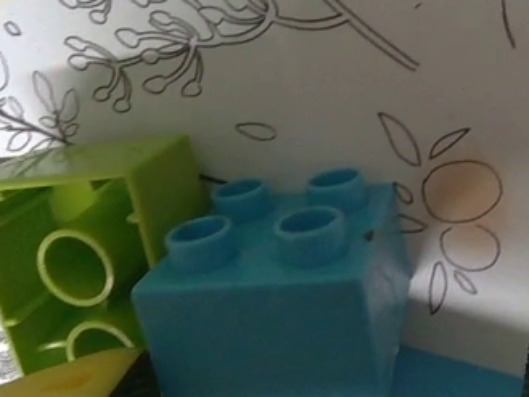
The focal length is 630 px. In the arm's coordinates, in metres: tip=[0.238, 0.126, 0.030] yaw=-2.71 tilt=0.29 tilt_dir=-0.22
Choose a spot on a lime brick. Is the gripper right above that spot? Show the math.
Lime brick: at (73, 248)
Going straight down, the gripper lands at: (342, 373)
Error right in the image ≈ -0.044 m
Error up in the image ≈ 0.016 m
Image right, in the arm's axes = (cos(yaw), sin(yaw)) = (cos(-2.71), sin(-2.71)) = (-0.908, -0.418)
Image up, in the arm's axes = (-sin(yaw), cos(yaw)) = (0.418, -0.908)
Move = error right × image right + error up × image up = -0.044 × (-0.908, -0.418) + 0.016 × (0.418, -0.908) = (0.047, 0.004) m
Goal = tip + move = (0.238, 0.126) + (0.047, 0.004) = (0.285, 0.130) m
Length of the move = √(0.047² + 0.004²) = 0.047 m
Lined up (within 0.02 m)? 0.047 ≥ 0.02, so no
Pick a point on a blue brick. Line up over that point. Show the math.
Blue brick: at (275, 302)
Going straight down, the gripper lands at: (342, 373)
Error right in the image ≈ -0.005 m
Error up in the image ≈ 0.018 m
Image right, in the arm's axes = (cos(yaw), sin(yaw)) = (cos(-2.71), sin(-2.71)) = (-0.908, -0.418)
Image up, in the arm's axes = (-sin(yaw), cos(yaw)) = (0.418, -0.908)
Move = error right × image right + error up × image up = -0.005 × (-0.908, -0.418) + 0.018 × (0.418, -0.908) = (0.012, -0.014) m
Goal = tip + move = (0.238, 0.126) + (0.012, -0.014) = (0.250, 0.112) m
Length of the move = √(0.012² + (-0.014)²) = 0.018 m
Lined up to begin with (within 0.02 m)? 0.018 < 0.02, so yes
